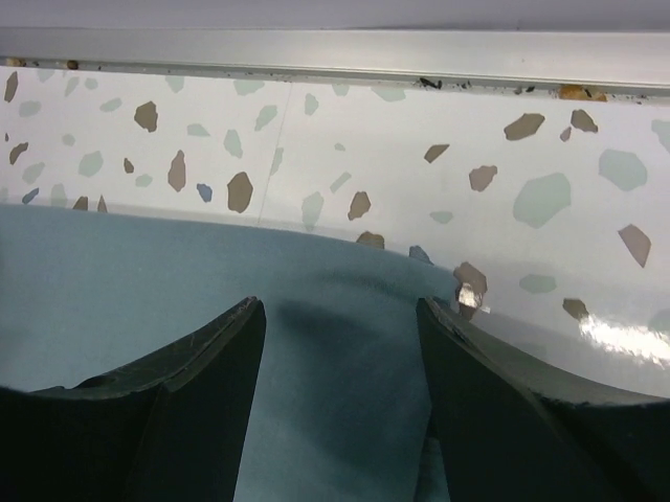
- What depth would a depth sensor at the camera report for the spot at pixel [311, 198]? Reply in plain English.
- The camera is 177 mm from the spot at pixel [311, 198].
- depth of the spot at pixel [497, 242]
Reply in plain English.
- Its depth is about 148 mm.
- Of the two, the spot at pixel [315, 64] and the spot at pixel [305, 257], which one is farther back? Reply in plain English.
- It would be the spot at pixel [315, 64].
